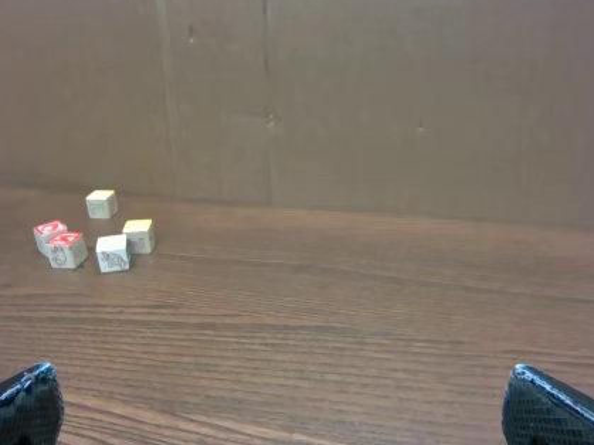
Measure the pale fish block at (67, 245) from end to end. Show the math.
Physical span ~ 3.9 cm
Edges: (67, 233), (67, 268)
Span in the image = 268 - 233 = 35 px
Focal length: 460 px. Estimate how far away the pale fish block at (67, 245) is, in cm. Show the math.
Depth = focal length * physical span / span in the image = 460 * 3.9 / 35 = 51.3 cm
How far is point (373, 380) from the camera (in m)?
0.35
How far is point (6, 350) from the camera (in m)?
0.39
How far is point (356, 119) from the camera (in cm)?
57.8
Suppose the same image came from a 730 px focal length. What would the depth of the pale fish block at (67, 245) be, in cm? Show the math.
Depth = focal length * physical span / span in the image = 730 * 3.9 / 35 = 81.3 cm
